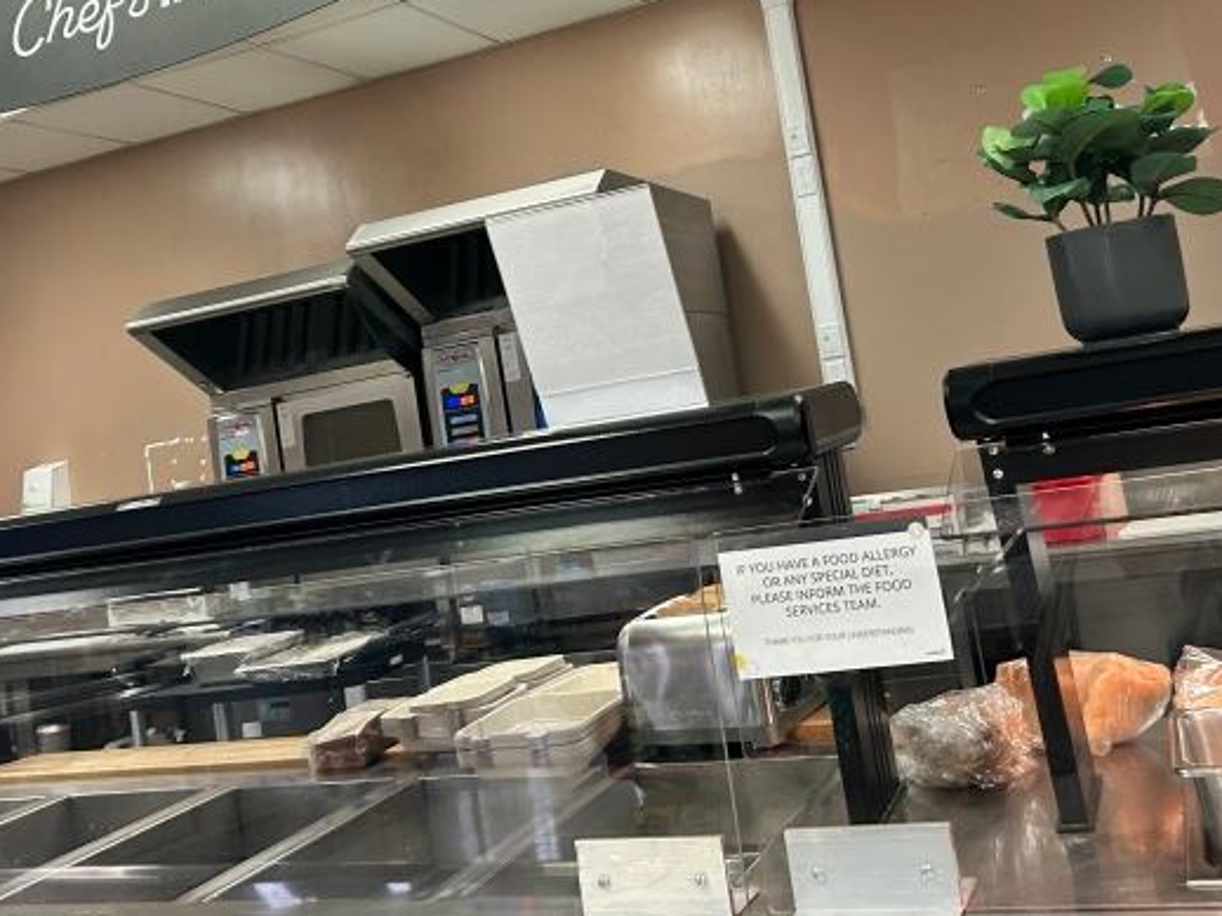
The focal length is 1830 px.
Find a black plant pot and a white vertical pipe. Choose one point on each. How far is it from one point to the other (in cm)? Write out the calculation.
Black plant pot: at (1119, 279), depth ≈ 185.5 cm
White vertical pipe: at (804, 166), depth ≈ 468.2 cm
Difference across the image ≈ 54.7 cm
Depth difference = 468.2 - 185.5 = 282.7 cm
Straight-line distance = √(difference across the image² + depth difference²) = √(54.7² + 282.7²) = 287.9 cm
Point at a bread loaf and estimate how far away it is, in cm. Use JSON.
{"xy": [1103, 693], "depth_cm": 197.4}
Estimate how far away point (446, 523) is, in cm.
211.6
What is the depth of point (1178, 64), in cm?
432.2
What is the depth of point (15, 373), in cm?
606.0
